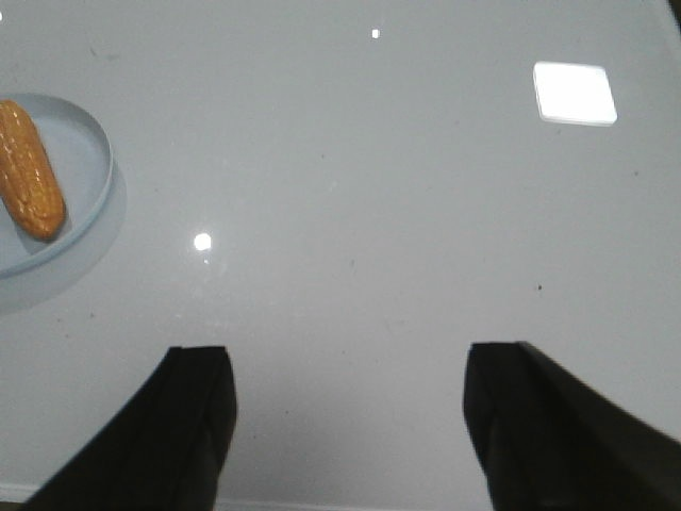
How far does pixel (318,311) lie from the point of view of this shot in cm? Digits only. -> 40.0
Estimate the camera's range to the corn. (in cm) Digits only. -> 41.5
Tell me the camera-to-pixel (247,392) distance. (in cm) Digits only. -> 36.6
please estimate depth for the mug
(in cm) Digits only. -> not in the image
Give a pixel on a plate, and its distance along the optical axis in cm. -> (89,160), 46.7cm
